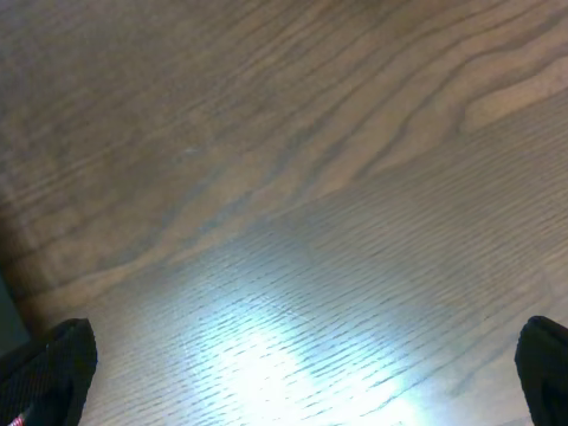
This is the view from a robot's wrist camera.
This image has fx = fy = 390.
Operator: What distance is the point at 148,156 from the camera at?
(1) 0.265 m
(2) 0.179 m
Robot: (1)
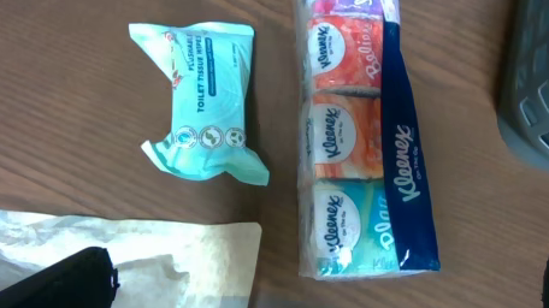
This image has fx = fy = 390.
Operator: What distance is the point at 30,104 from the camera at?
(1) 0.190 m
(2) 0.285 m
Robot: (2)
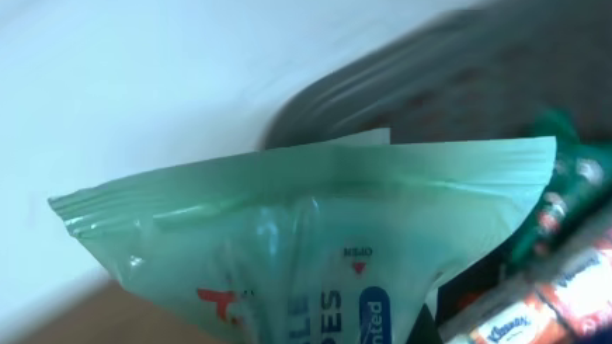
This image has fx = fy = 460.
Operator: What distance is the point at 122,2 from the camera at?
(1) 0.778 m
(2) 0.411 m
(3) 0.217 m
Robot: (2)
